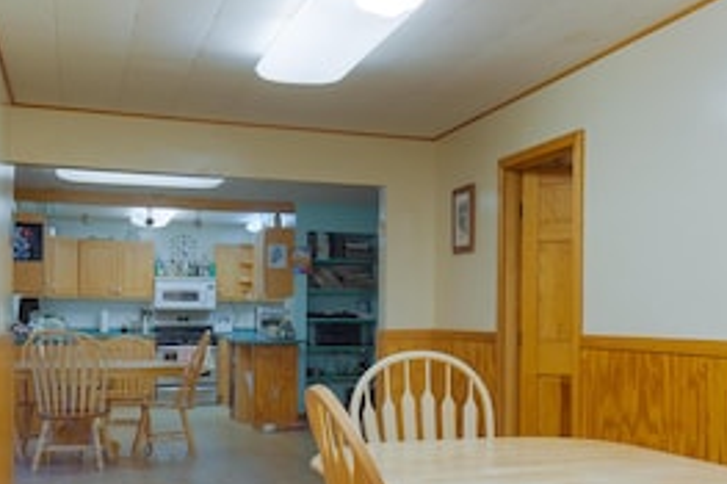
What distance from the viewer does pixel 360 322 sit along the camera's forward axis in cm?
886

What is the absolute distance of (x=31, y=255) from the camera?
8.04 meters

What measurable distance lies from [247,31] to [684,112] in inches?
72.0

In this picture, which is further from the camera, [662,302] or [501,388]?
[501,388]

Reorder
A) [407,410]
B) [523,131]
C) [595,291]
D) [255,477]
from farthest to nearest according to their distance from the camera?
[255,477] > [523,131] > [595,291] > [407,410]

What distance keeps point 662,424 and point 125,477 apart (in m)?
3.56

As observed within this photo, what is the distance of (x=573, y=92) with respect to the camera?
435cm

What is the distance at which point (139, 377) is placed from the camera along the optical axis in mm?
6237

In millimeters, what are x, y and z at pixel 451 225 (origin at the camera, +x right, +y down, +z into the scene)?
(581, -94, 5779)

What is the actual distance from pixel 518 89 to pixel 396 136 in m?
1.35

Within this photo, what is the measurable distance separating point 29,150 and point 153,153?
652 millimetres

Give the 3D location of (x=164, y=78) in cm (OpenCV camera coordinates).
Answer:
(-96, -79, 478)

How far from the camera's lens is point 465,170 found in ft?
18.3

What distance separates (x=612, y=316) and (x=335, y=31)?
1.66 meters

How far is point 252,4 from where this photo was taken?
12.0ft

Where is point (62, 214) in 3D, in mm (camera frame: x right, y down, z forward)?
(-3271, -257, 10625)

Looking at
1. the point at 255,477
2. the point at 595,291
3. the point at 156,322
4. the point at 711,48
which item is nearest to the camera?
the point at 711,48

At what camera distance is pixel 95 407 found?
19.7ft

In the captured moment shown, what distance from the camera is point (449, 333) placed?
570 centimetres

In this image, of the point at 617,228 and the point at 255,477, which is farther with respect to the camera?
the point at 255,477

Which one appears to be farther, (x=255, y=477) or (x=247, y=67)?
(x=255, y=477)

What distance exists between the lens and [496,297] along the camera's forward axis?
510 cm

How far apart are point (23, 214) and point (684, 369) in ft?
23.5
